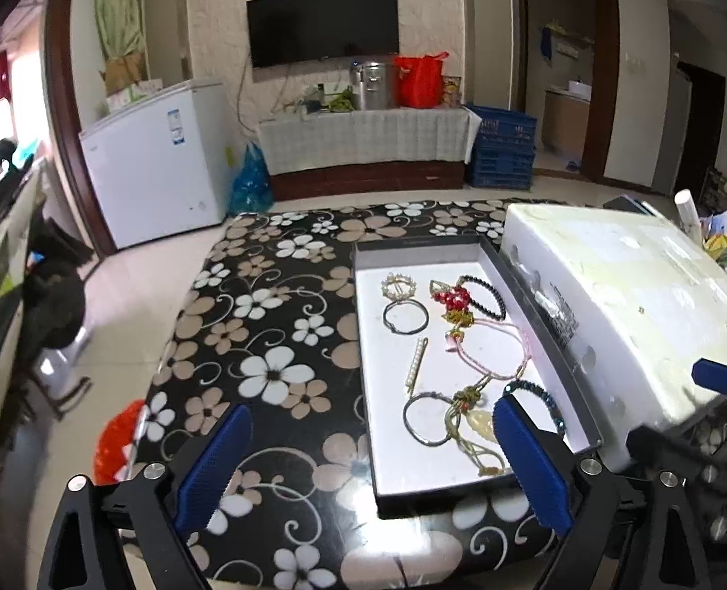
the spot at pixel [483, 377] observed depth ... 24 cm
depth separation the spot at pixel [552, 287] to the spot at pixel [128, 284] ... 102 cm
farther target (the spot at pixel [578, 109], the spot at pixel [628, 429]) ... The spot at pixel [578, 109]
sensor-to-spot at pixel [475, 52] distance ... 150 cm
the spot at pixel [119, 174] depth value ... 127 cm
